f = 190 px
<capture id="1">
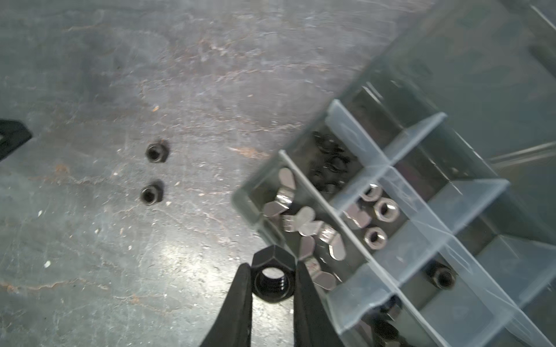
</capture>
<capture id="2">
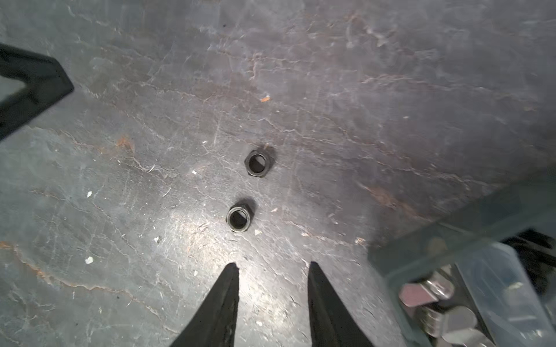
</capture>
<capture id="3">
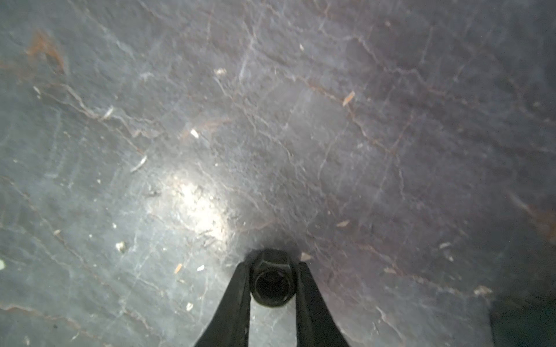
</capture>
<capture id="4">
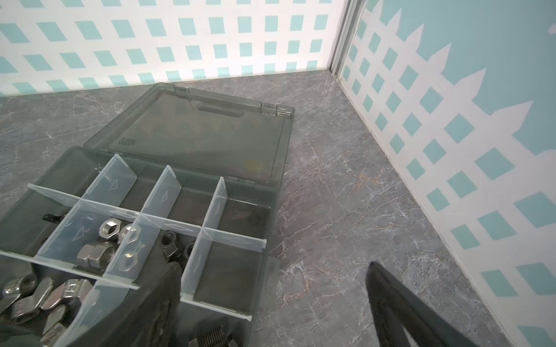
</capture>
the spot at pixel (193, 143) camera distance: 350 millimetres
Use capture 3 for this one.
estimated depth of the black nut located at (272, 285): 90 millimetres
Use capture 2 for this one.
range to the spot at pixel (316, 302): 76 millimetres
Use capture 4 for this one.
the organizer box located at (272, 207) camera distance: 269 millimetres
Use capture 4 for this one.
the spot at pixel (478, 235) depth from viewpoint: 277 millimetres
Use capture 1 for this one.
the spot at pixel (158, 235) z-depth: 233 millimetres
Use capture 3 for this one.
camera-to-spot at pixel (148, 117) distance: 90 millimetres
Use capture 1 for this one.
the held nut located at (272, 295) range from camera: 89 millimetres
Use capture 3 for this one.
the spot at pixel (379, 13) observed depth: 79 millimetres
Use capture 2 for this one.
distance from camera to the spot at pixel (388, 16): 165 millimetres
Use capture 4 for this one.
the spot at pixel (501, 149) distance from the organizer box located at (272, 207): 292 millimetres
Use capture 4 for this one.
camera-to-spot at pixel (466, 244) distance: 295 millimetres
